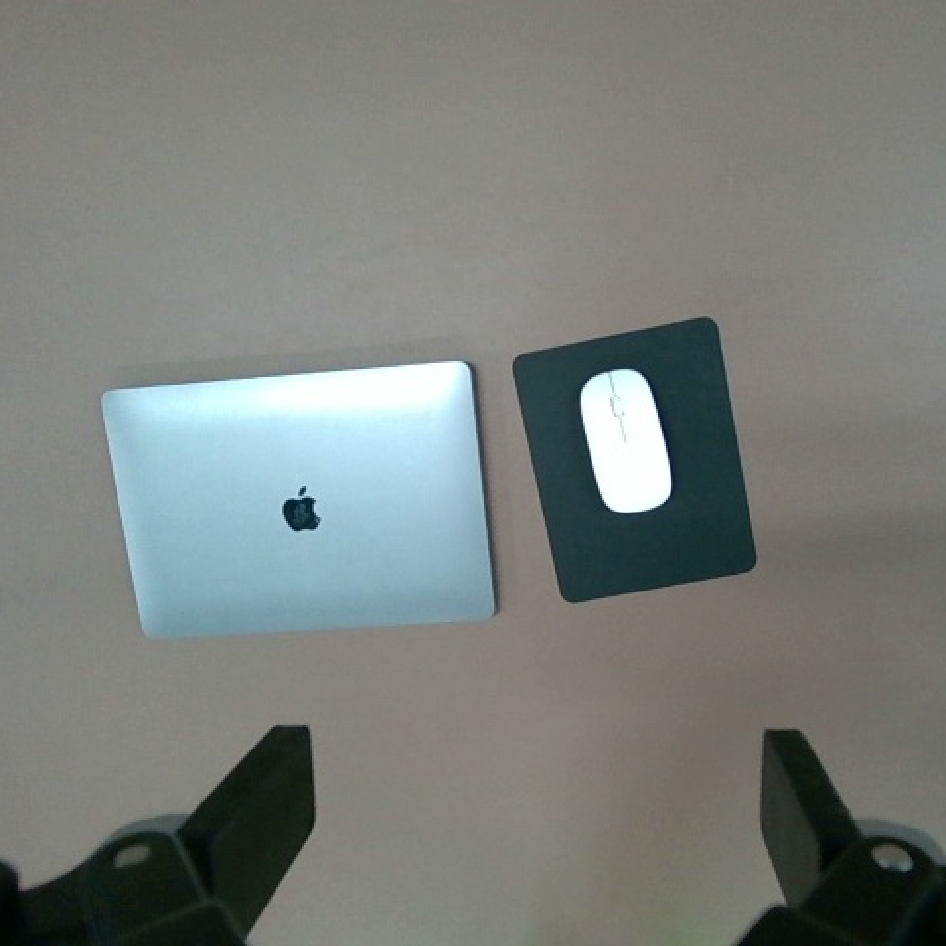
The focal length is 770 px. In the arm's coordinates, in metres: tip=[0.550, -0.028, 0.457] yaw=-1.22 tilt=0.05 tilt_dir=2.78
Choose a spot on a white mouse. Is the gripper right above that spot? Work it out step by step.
White mouse: pixel (615, 401)
Going straight down, the gripper lands at: (591, 485)
Gap right in the image ≈ 0.020 m
Gap up in the image ≈ 0.067 m
Image right, in the arm's axes = (cos(yaw), sin(yaw)) = (cos(-1.22), sin(-1.22)) = (0.344, -0.939)
Image up, in the arm's axes = (-sin(yaw), cos(yaw)) = (0.939, 0.344)
Move = gap right × image right + gap up × image up = 0.020 × (0.344, -0.939) + 0.067 × (0.939, 0.344) = (0.070, 0.004) m
Goal = tip + move = (0.550, -0.028) + (0.070, 0.004) = (0.620, -0.024) m
Distance to move = √(0.070² + 0.004²) = 0.070 m
Lined up (within 0.02 m)? 0.070 ≥ 0.02, so no
